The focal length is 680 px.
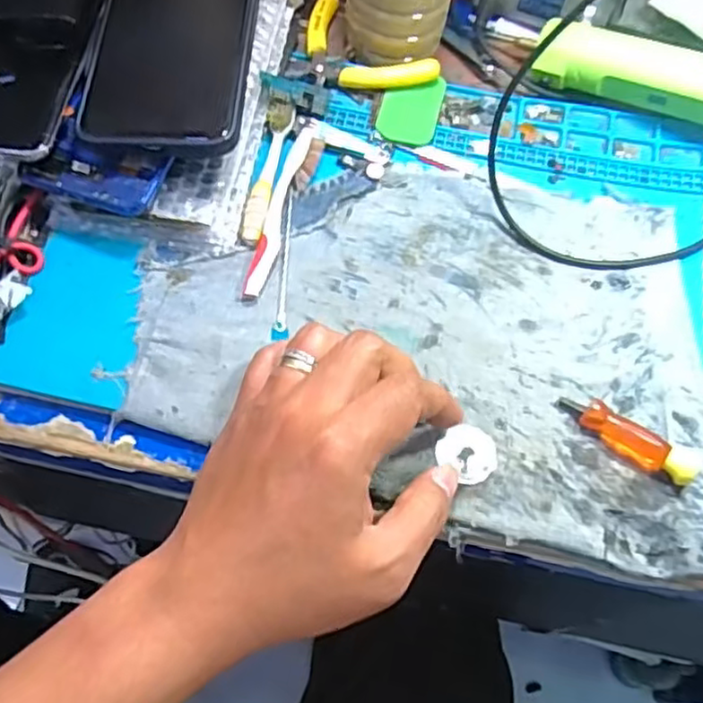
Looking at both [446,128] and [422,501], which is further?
[446,128]

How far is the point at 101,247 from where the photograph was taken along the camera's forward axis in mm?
358

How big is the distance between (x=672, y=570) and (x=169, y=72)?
41.3cm

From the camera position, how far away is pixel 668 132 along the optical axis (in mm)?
408

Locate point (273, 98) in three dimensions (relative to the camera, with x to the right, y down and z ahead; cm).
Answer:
(-4.4, -14.5, 38.8)

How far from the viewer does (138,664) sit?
0.240 m

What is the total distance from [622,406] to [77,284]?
281 mm

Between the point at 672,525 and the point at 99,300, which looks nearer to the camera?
the point at 672,525

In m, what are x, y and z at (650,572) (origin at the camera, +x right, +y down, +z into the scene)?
(0.133, 0.098, 0.303)

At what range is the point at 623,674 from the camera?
100.8cm

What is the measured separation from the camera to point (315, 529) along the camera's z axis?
25.2 centimetres

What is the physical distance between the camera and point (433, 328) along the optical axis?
1.148 feet

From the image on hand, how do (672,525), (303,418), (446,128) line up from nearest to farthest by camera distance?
(303,418) < (672,525) < (446,128)

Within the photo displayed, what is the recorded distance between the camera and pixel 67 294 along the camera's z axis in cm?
34.4

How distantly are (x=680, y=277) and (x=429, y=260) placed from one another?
0.135m

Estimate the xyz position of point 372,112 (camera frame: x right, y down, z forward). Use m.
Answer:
(0.013, -0.143, 0.408)

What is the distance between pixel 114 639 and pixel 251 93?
28.4cm

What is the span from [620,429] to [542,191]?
0.147 m

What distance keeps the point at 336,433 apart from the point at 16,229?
21.8cm

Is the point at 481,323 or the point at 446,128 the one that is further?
the point at 446,128

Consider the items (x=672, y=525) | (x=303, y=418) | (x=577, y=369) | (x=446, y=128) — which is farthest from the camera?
(x=446, y=128)

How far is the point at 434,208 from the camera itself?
383 mm

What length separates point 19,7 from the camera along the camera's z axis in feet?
1.187
